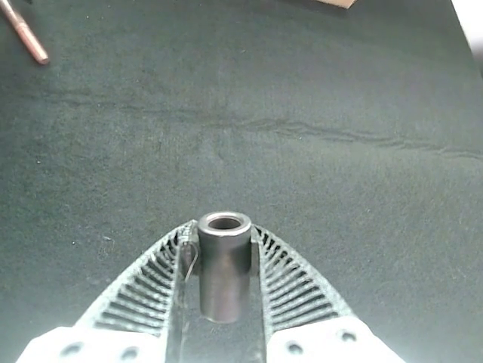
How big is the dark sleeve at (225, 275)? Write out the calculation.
Actual span ≈ 4.2 cm
Endpoints: (225, 212), (225, 323)
Apparent span = 323 - 212 = 111 px
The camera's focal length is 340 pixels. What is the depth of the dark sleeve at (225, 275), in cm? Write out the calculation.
Distance = focal length * actual span / apparent span = 340 * 4.2 / 111 = 12.9 cm
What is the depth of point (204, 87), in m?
0.331
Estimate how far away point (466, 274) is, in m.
0.357
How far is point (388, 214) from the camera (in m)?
0.352
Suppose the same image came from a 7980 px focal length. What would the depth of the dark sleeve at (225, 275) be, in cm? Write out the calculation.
Distance = focal length * actual span / apparent span = 7980 * 4.2 / 111 = 301.9 cm
